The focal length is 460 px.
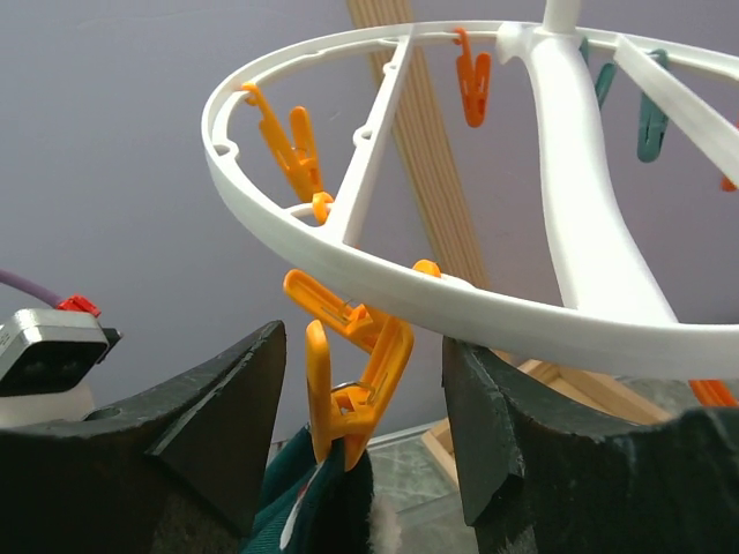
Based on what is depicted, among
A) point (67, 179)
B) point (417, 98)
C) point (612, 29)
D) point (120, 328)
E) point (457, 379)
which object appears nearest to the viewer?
point (457, 379)

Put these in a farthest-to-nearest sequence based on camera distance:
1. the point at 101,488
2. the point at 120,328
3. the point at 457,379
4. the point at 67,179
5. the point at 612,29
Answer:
the point at 120,328, the point at 67,179, the point at 612,29, the point at 457,379, the point at 101,488

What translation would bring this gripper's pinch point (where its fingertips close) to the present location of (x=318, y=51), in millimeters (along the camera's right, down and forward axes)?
(-27, -140, 96)

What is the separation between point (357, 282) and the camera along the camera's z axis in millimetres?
126

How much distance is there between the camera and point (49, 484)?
47 mm

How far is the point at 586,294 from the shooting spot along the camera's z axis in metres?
0.130

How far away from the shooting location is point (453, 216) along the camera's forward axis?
1.502ft

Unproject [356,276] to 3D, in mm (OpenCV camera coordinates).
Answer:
(-6, 0, 125)

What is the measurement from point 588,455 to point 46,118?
0.586 metres

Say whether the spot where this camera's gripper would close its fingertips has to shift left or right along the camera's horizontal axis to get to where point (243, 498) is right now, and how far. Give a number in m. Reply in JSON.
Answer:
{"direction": "left", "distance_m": 0.025}

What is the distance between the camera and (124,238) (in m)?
0.542

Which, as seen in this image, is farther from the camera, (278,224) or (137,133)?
(137,133)

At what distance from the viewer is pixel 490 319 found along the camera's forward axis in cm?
11.5

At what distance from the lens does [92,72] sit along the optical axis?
44.7cm

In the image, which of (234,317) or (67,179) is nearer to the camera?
(67,179)

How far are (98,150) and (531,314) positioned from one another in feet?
1.729

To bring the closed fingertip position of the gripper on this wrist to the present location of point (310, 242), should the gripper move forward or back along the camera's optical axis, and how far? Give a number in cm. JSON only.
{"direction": "back", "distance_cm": 2.1}

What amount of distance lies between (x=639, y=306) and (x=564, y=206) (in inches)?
1.81

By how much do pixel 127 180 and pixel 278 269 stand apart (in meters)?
0.197

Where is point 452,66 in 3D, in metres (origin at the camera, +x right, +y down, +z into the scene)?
(0.066, -0.188, 0.407)

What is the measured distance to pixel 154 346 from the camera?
62.6 cm

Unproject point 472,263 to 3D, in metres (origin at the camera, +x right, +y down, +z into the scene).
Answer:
(0.102, -0.012, 0.490)

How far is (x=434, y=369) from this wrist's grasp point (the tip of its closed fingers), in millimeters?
535

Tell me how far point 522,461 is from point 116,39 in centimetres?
52.7

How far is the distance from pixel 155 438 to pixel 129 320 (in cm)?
61.8

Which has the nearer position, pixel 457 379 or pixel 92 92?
pixel 457 379

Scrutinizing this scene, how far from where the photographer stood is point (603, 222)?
143 mm
